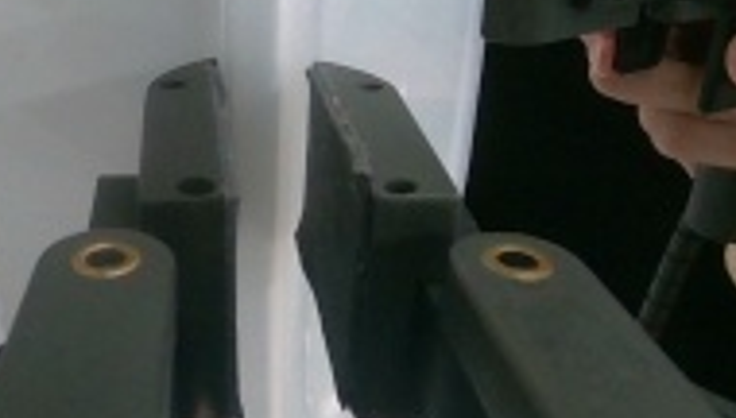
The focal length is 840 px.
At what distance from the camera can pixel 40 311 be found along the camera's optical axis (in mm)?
64

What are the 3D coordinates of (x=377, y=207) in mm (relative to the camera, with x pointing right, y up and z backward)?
(1, 0, -81)

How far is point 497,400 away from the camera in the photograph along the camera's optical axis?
6.7cm

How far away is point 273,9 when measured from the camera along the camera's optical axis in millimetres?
112

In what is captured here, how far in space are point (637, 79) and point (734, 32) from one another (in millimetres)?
49

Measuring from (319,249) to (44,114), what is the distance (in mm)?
74

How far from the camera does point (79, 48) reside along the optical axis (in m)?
0.136

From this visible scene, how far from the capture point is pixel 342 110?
100mm

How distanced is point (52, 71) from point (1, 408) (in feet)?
0.328

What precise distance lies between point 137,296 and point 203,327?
0.014 m

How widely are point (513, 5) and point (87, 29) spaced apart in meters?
0.104

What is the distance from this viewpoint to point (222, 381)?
0.269ft

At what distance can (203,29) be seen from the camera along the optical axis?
0.396ft

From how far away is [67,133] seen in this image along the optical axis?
14.6 centimetres

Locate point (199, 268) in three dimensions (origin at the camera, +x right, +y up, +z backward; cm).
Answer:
(-1.6, -0.6, -7.9)

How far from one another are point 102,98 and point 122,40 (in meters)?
0.013

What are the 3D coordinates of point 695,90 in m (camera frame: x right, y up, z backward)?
(0.094, 0.035, -0.267)

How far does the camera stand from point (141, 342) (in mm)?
61
